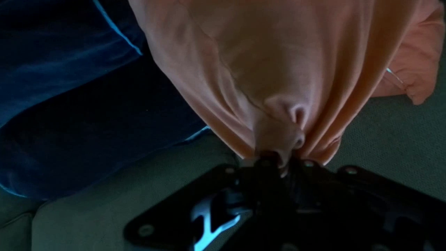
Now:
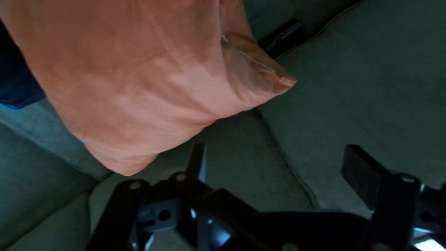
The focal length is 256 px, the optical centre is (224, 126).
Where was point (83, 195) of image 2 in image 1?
[25, 216]
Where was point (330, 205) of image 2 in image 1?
out of view
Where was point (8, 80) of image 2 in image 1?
out of view
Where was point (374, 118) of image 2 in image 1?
hidden
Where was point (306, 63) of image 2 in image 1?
hidden
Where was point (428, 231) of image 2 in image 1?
on the gripper
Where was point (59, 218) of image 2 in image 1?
out of view
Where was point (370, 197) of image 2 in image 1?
on the gripper
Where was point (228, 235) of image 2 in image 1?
on the gripper
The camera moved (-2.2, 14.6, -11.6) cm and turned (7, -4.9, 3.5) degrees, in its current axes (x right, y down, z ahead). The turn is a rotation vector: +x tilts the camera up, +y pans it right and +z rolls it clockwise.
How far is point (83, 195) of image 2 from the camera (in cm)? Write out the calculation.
In image 1: (25, 216)
Lens distortion: small
Without the rotation = (25, 216) rotated by (-7, 4.9, -3.5) degrees = (55, 258)
Disparity in y = 258 - 195 = 63 px
Pixels from centre = 258 - 126 = 132 px
Depth = (focal length * move down - pixels from centre * move ahead) / disparity = (256 * 14.6 - 132 * (-11.6)) / 63 = (3737.6 - (-1531.2)) / 63 = 5268.8 / 63 = 83.6 cm
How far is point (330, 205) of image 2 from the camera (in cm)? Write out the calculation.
In image 1: out of view, so can't triangulate
Estimated depth: about 48.2 cm
